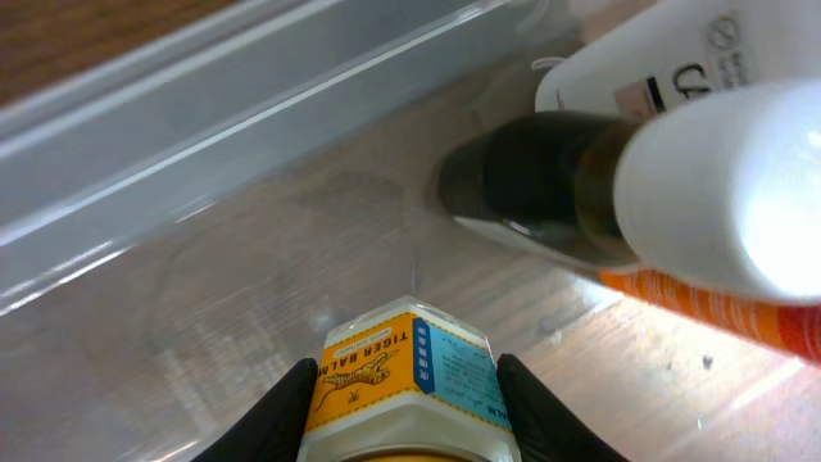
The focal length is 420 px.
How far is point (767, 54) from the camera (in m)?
0.08
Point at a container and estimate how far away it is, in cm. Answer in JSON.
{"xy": [406, 403], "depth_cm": 6.9}
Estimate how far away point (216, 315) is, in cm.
15.4
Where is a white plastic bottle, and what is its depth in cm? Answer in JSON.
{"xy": [697, 49], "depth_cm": 8.9}
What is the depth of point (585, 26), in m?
0.17
